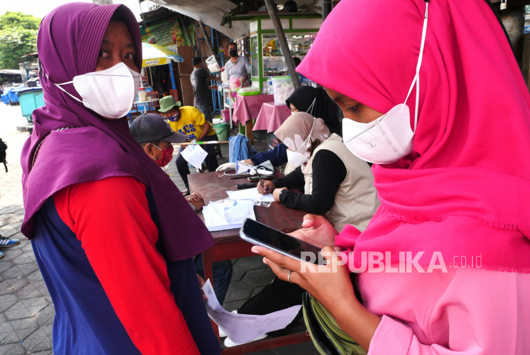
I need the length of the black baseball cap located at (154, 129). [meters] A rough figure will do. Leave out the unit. 0.22
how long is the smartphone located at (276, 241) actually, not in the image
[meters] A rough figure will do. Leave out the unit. 0.16
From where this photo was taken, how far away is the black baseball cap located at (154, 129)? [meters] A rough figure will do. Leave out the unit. 1.52
